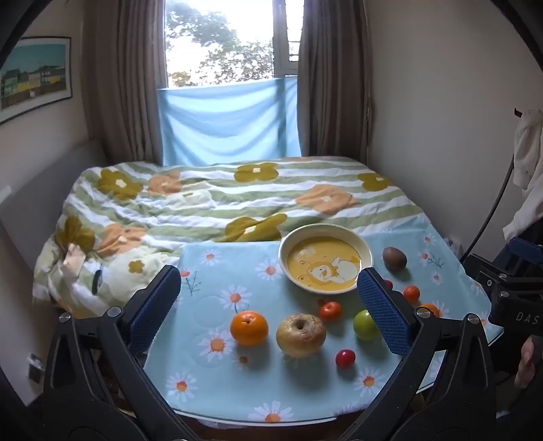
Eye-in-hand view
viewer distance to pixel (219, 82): 136.8cm
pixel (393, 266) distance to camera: 37.9cm
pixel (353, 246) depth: 45.1cm
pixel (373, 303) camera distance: 9.0cm
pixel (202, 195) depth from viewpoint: 104.6cm
